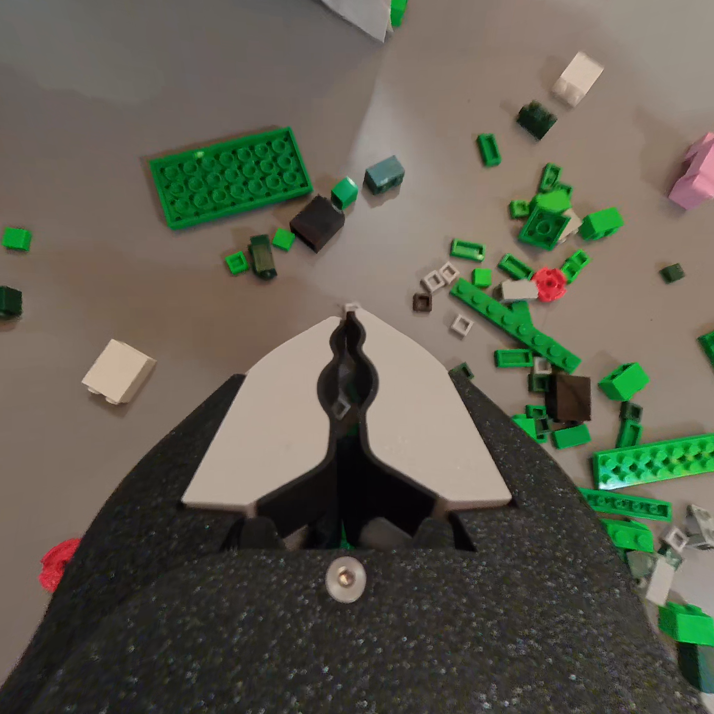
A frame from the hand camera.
(1) Does the camera see the point at <314, 395> from a shorter distance than the white slope brick at <118, 370>? Yes or no?
Solution: Yes
(2) How far does the camera sit from the black brick at <317, 223>? A rough figure will do. Tell me briefly.
Solution: Depth: 15 cm.
(3) Let me check the distance from the point at <713, 447> to the long green plate at <515, 324>. A rough figure will do. Answer in a sentence.
Solution: My estimate is 10 cm.
(4) In this picture, how far from the camera is the green studded plate at <230, 176>? A rough figure will do. Tell me briefly.
Solution: About 15 cm.
